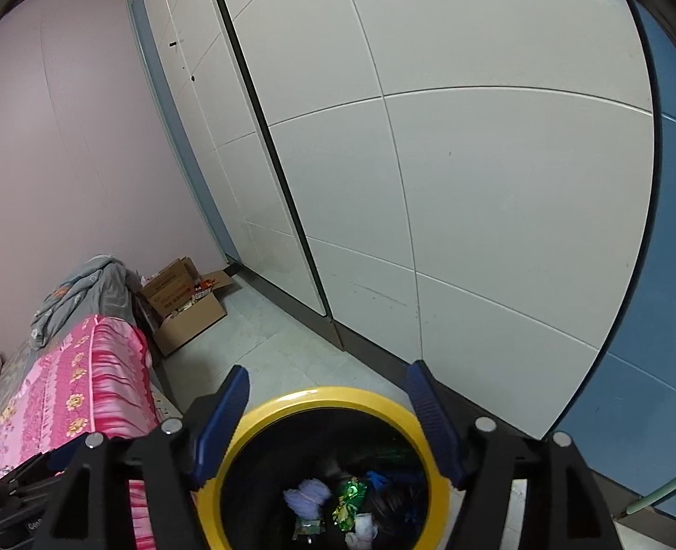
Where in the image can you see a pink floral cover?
[85, 398]

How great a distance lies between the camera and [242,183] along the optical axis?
0.914m

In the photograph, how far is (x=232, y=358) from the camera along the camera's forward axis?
120.3 cm

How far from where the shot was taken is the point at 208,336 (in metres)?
1.383

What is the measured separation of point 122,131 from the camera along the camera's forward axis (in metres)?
1.146

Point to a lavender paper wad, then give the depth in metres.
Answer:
(307, 494), 0.362 metres

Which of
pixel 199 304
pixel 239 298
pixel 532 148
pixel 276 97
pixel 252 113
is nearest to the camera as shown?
pixel 532 148

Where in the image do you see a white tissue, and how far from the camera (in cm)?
(363,533), 31.8 cm

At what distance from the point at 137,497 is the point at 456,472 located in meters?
0.415

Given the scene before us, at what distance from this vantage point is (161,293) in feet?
4.334

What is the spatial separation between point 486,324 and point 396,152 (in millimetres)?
314

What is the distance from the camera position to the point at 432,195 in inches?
15.67

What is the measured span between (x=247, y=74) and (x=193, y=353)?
1.274 m

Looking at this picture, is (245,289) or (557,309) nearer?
(557,309)

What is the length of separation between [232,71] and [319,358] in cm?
102.5

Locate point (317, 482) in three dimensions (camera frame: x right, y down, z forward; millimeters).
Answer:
(-31, 340, 383)

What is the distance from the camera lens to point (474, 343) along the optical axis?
480 mm

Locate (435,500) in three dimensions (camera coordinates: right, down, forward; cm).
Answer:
(9.2, 20.1, 18.9)

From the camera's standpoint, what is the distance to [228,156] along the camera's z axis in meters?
0.873

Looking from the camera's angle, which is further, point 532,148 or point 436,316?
point 436,316
